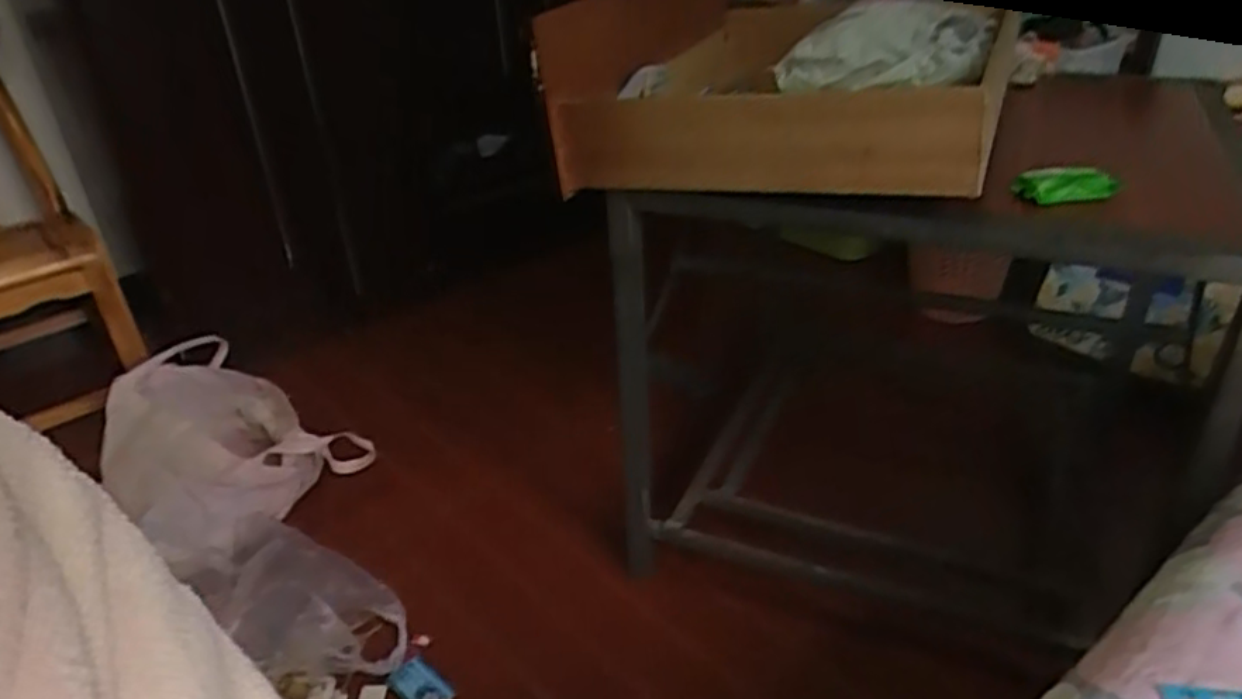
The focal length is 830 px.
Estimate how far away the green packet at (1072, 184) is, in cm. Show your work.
Edge pixels: (1011, 190), (1118, 180)
Actual span ~ 10.6 cm
Apparent span = sqrt((1118 - 1011)**2 + (190 - 180)**2) = 107 px
Distance = focal length * actual span / apparent span = 830 * 10.6 / 107 = 82.2 cm
